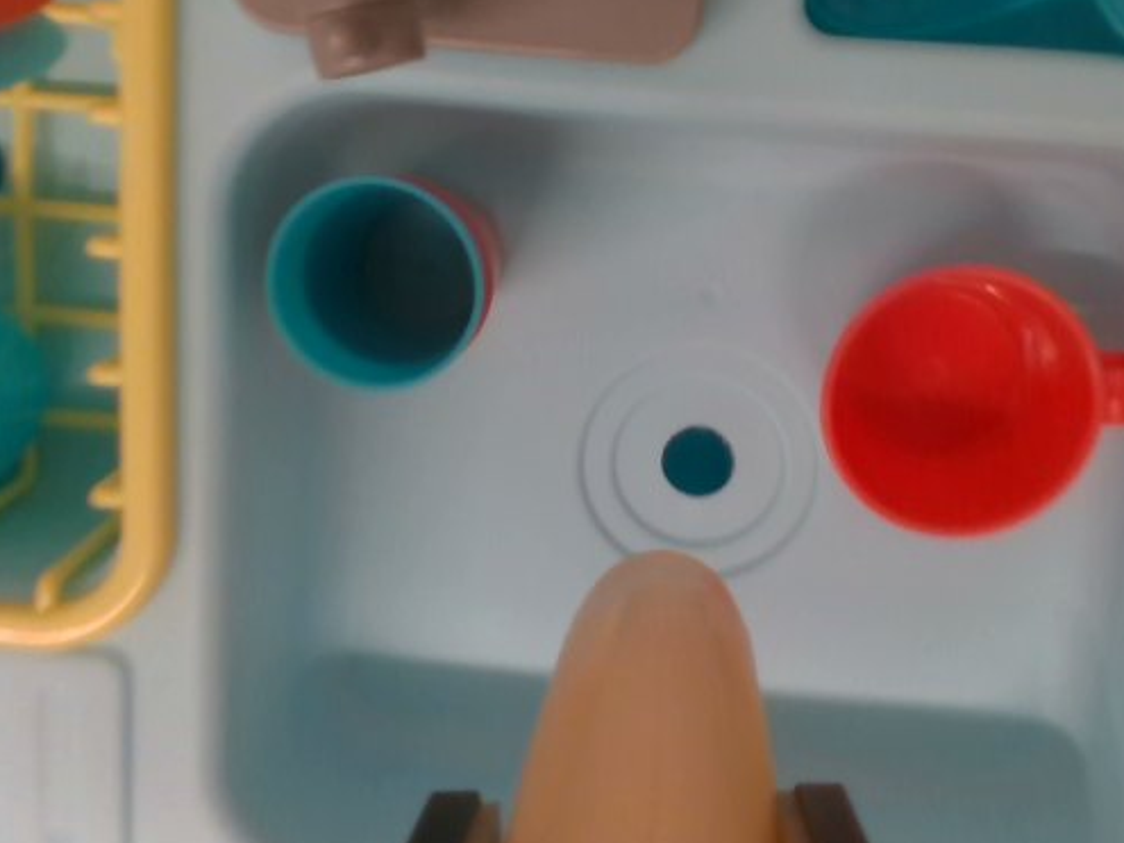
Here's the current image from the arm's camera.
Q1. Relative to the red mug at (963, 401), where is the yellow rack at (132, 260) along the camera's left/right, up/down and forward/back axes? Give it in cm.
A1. 17.3 cm to the left, 2.8 cm up, 6.5 cm back

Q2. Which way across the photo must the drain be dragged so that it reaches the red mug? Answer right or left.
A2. right

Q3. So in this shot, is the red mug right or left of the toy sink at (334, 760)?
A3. right

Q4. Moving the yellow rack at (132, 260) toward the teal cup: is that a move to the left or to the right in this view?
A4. right

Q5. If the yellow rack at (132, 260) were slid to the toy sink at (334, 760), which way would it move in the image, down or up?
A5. down

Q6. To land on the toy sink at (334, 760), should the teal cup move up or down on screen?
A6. down

